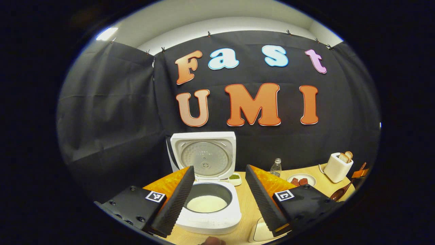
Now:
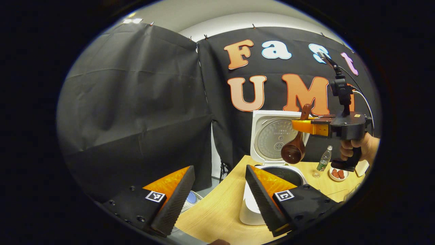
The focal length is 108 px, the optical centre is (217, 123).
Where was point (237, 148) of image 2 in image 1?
hidden
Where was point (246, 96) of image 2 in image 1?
[193, 111]
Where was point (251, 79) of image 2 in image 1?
[196, 93]
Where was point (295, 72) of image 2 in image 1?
[240, 82]
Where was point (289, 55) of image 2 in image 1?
[236, 63]
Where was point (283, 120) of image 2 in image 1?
[201, 142]
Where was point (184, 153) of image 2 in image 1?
[140, 169]
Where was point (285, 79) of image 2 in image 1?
[228, 90]
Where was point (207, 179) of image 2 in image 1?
hidden
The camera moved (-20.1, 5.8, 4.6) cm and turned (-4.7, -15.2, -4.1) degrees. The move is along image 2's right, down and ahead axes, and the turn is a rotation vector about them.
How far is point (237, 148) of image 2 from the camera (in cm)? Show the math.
Match in image 1: hidden, so can't triangulate
Depth ≈ 107.2 cm
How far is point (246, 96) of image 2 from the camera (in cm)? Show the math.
Match in image 1: (193, 111)
Lens distortion: too large to triangulate
Depth ≈ 84.2 cm
